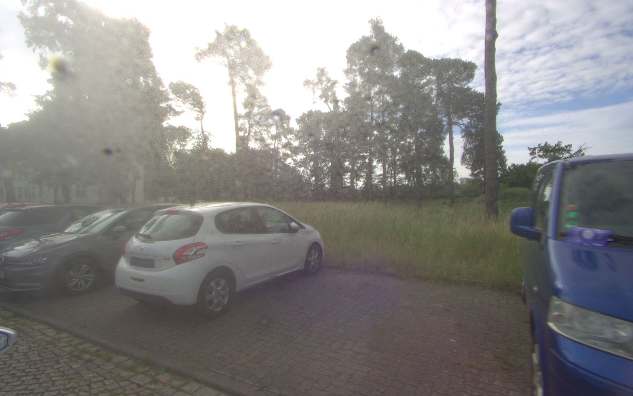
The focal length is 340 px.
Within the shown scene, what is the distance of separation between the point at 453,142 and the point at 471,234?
3934 centimetres

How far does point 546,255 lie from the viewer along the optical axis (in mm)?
2460

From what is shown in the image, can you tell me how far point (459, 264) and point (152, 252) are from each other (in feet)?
17.6

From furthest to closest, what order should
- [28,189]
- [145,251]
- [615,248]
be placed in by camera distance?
[28,189], [145,251], [615,248]

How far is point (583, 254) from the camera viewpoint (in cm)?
211

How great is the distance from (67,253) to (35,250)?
43 centimetres

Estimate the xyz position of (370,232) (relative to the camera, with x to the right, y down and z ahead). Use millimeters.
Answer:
(1722, 1052, 10764)

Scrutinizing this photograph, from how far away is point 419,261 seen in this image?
6.98 metres

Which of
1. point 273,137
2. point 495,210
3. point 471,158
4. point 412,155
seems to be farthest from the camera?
point 273,137

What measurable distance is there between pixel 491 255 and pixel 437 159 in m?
47.1

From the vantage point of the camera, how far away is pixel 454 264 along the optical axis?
6.87 meters

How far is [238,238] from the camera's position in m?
4.90

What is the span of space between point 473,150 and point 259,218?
42507mm

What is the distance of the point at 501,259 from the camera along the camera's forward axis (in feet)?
20.9

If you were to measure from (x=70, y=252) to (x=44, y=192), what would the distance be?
73221mm

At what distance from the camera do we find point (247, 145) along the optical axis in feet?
200

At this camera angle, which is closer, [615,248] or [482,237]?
[615,248]

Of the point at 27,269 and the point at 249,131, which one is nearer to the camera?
the point at 27,269

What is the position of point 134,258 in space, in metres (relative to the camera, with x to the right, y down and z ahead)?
(-2.56, 0.81, 4.71)

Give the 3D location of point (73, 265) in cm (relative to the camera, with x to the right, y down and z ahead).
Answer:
(-402, 108, 554)

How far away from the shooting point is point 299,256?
618cm

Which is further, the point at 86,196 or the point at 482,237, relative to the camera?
the point at 86,196

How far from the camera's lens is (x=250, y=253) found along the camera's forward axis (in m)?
5.03
